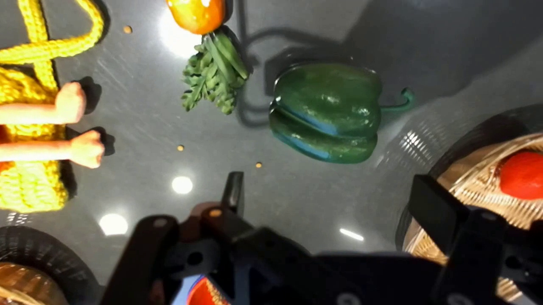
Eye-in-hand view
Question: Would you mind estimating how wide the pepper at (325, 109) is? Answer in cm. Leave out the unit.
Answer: 7.9

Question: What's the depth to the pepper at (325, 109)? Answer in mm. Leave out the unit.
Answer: 211

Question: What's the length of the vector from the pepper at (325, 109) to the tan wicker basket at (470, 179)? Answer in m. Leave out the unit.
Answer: 0.150

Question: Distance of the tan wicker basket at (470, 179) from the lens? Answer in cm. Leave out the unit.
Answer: 26.3

